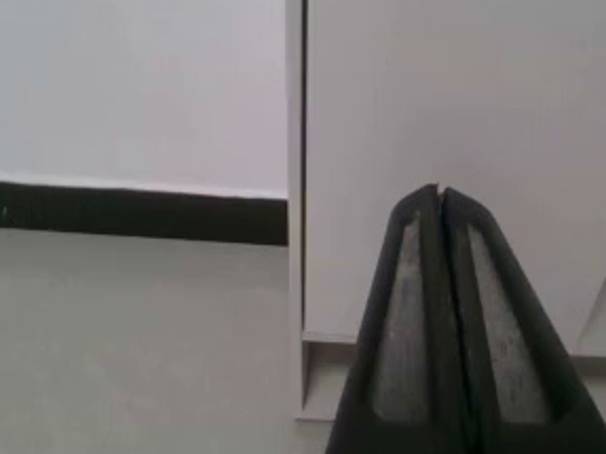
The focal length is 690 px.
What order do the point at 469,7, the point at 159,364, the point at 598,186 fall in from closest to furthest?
the point at 469,7, the point at 598,186, the point at 159,364

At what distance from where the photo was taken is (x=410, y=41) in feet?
1.268

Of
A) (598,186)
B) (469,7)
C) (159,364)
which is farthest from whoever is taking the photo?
(159,364)

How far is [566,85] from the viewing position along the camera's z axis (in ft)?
1.304

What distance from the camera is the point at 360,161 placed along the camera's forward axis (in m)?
0.445

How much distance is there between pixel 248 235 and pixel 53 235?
233mm

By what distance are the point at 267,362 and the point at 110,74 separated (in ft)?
1.100

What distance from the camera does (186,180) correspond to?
80.8 cm

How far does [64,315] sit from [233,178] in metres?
0.236

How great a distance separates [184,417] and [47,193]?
1.046 feet

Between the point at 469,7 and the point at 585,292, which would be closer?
the point at 469,7

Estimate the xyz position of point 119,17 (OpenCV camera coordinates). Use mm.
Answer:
(-174, -201, 687)

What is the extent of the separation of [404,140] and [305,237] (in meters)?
0.107

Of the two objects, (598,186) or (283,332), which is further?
(283,332)

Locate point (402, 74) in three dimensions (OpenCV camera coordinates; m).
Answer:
(0.058, -0.089, 0.401)

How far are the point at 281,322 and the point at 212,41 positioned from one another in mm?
302

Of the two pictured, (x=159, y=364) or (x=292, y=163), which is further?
(x=159, y=364)

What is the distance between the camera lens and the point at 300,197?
1.523ft

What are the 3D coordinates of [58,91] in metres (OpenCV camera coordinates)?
(-0.252, -0.141, 0.751)

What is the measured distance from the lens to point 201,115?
2.466 ft

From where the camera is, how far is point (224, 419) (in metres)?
0.688

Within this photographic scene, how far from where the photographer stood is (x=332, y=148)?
43.8 centimetres

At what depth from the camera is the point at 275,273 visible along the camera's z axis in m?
0.817
